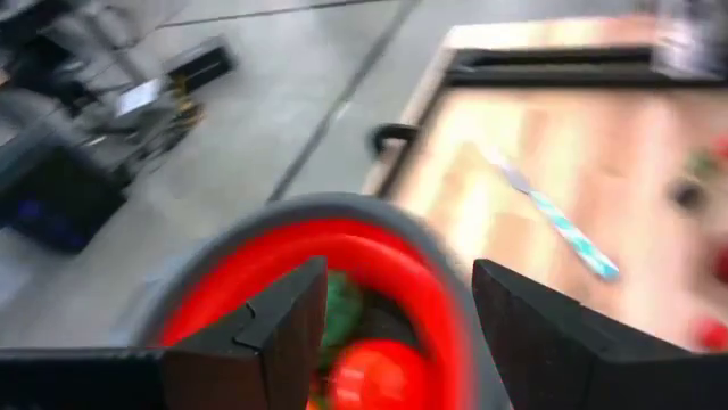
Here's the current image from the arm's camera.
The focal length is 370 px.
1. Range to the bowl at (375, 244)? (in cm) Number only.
22.0
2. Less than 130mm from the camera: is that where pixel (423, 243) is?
No
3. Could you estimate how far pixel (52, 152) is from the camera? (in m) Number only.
1.917
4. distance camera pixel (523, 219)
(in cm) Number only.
41.2
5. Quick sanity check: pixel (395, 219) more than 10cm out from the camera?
Yes
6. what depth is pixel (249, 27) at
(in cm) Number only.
335.5
